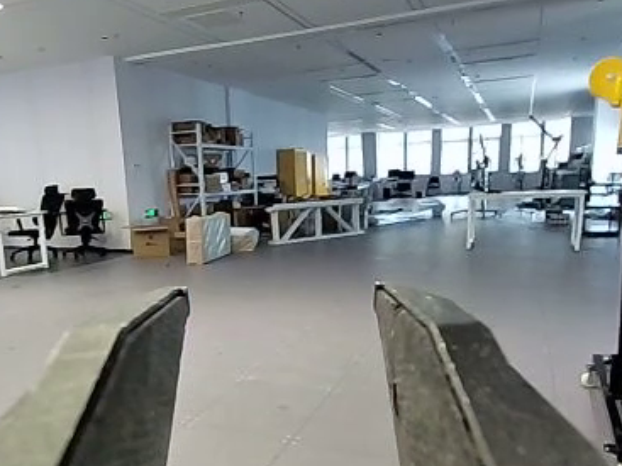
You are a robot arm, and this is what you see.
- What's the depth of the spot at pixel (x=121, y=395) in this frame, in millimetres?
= 65
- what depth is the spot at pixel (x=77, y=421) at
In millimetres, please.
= 57
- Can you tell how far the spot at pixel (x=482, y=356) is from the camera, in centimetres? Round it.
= 7
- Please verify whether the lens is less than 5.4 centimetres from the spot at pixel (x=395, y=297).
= nope
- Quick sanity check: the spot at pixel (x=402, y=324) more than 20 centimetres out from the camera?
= nope
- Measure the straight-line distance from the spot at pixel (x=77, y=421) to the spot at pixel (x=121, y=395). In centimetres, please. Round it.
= 1
